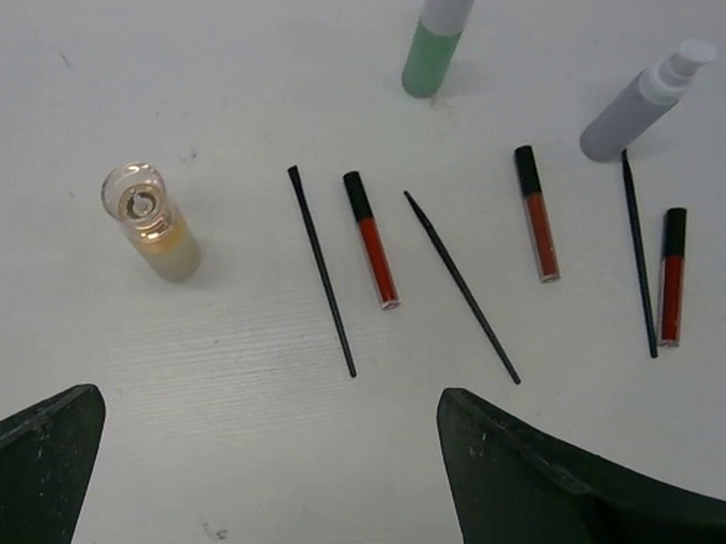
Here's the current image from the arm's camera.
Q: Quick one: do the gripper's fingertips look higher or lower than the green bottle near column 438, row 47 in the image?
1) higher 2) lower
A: 2) lower
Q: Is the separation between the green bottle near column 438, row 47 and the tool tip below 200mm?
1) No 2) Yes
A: 1) No
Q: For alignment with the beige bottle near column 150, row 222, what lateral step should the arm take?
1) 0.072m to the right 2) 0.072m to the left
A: 2) 0.072m to the left
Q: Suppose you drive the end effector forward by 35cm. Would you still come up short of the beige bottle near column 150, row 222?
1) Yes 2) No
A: 2) No
